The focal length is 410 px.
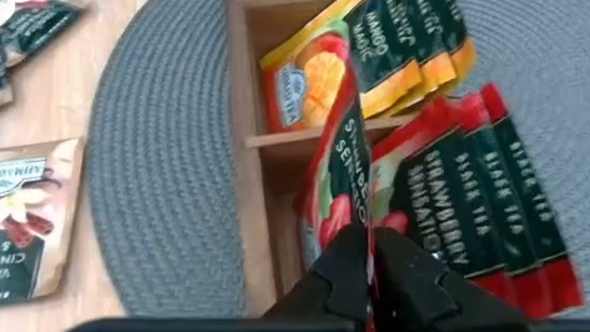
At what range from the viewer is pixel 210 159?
0.654ft

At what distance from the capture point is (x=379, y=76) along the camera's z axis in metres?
0.151

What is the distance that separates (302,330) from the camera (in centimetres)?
3.5

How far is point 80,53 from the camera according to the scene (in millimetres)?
240

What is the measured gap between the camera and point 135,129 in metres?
0.210

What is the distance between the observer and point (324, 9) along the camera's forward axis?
186 mm

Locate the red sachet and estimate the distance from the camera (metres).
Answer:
(343, 182), 0.116 metres

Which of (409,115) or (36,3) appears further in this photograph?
(36,3)

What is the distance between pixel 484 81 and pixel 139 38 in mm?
197

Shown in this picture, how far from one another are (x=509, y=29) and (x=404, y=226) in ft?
0.570

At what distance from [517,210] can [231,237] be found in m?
0.117

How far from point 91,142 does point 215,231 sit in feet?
0.269

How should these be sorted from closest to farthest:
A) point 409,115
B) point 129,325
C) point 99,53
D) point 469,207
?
point 129,325 < point 469,207 < point 409,115 < point 99,53

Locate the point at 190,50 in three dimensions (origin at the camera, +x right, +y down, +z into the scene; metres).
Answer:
(-0.059, -0.066, 0.234)

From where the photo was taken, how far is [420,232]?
0.116m

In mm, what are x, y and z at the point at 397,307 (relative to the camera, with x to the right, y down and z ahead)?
(19, 27, 74)

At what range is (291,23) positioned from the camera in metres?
0.189

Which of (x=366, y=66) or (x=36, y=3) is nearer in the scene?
(x=366, y=66)
